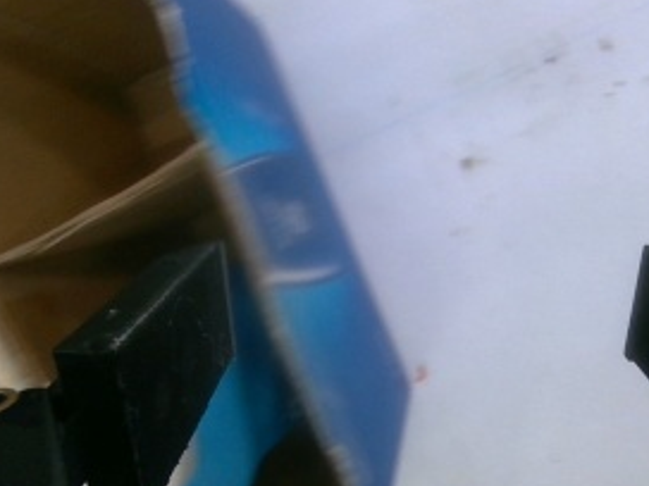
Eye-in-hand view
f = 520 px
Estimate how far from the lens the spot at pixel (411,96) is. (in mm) Depth: 309 mm.
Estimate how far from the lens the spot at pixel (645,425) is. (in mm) Depth: 301 mm.
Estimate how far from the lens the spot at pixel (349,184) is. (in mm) Depth: 323 mm.
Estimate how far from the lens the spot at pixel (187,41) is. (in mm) Depth: 181 mm.
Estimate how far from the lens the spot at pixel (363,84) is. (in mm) Depth: 314 mm.
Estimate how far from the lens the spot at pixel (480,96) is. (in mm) Depth: 301 mm.
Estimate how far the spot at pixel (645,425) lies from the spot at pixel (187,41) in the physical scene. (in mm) Close to 329 mm.
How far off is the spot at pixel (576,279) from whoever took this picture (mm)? Its depth is about 300 mm.
